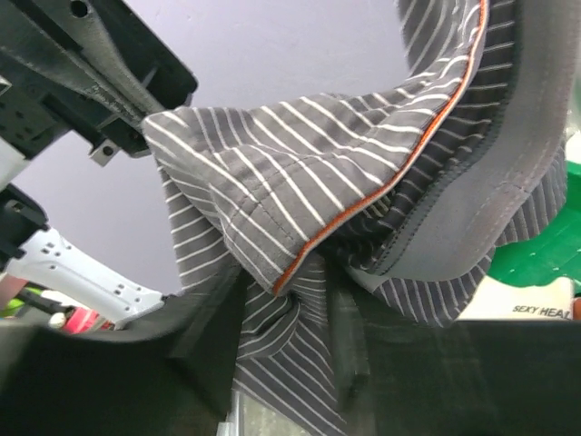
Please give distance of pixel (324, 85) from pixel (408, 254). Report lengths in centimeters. I get 67.2 centimeters.
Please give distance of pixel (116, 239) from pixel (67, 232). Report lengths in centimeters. I get 9.9 centimeters.
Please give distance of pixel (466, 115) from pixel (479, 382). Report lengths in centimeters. I get 9.8 centimeters.
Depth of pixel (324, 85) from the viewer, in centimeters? 71.9 centimeters.
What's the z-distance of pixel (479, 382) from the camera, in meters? It's about 0.030 meters away.
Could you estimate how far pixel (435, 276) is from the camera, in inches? About 4.5 inches from the camera.
